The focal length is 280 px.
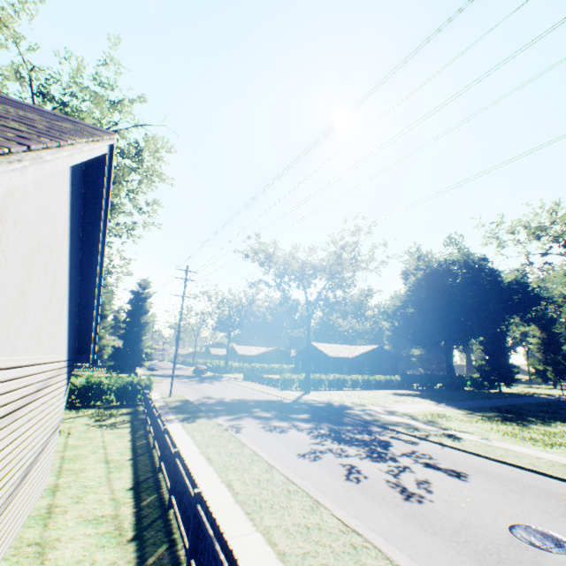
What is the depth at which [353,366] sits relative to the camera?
4750 centimetres

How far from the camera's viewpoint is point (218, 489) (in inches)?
307

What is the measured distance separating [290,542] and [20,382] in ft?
18.7

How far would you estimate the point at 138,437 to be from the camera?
12633 mm

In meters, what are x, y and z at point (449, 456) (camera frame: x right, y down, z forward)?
(6.97, 7.26, 11.83)

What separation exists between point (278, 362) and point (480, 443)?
2544 inches

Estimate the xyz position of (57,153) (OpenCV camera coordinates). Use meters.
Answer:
(-2.14, -1.23, 2.68)

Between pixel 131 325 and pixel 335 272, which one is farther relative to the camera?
pixel 131 325

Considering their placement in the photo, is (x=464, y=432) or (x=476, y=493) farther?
(x=464, y=432)

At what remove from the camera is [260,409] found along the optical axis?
68.8 feet

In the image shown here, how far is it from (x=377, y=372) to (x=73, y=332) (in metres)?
49.0

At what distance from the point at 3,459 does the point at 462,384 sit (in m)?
58.9

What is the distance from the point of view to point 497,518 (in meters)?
7.09

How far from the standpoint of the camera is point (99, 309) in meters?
7.98

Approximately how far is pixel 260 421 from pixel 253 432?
2705 mm

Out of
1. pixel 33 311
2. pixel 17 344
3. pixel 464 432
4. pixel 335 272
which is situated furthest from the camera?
pixel 335 272

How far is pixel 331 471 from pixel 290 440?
379cm

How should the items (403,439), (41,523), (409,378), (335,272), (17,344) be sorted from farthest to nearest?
(409,378) > (335,272) > (403,439) > (41,523) > (17,344)

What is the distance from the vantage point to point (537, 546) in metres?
6.05

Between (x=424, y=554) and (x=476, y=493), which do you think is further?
(x=476, y=493)

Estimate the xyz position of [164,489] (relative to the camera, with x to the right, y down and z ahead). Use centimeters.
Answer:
(-328, 574, 787)

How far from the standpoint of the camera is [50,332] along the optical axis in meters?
5.52

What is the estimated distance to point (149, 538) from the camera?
5770 mm
